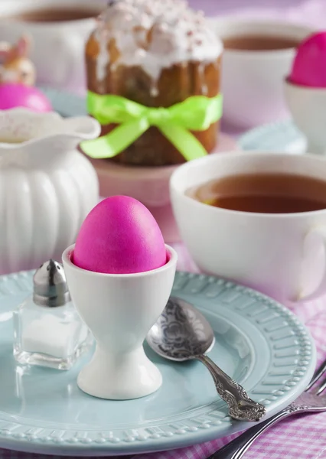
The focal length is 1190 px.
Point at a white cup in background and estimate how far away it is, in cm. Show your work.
Location: (255, 71)
Edge pixels: (249, 128), (261, 20)
Span in the image = √((261 − 249)² + (128 − 20)²) = 109 px
Physical span ≈ 8.3 cm
Distance = focal length × physical span / span in the image = 1190 × 8.3 / 109 = 90.6 cm
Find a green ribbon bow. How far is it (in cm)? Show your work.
Location: (148, 118)
Edge pixels: (81, 144), (220, 116)
Span in the image = √((220 − 81)² + (144 − 116)²) = 142 px
Physical span ≈ 9.0 cm
Distance = focal length × physical span / span in the image = 1190 × 9.0 / 142 = 75.4 cm
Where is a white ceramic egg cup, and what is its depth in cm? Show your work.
Location: (119, 325)
Edge pixels: (118, 398), (121, 275)
Span in the image = √((121 − 118)² + (398 − 275)²) = 123 px
Physical span ≈ 5.8 cm
Distance = focal length × physical span / span in the image = 1190 × 5.8 / 123 = 56.1 cm
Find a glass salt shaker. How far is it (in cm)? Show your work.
Location: (50, 323)
Edge pixels: (47, 262), (51, 367)
Span in the image = √((51 − 47)² + (367 − 262)²) = 105 px
Physical span ≈ 5.4 cm
Distance = focal length × physical span / span in the image = 1190 × 5.4 / 105 = 61.2 cm
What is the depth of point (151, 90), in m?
0.75
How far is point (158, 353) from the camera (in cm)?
60.5
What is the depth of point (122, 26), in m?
0.74
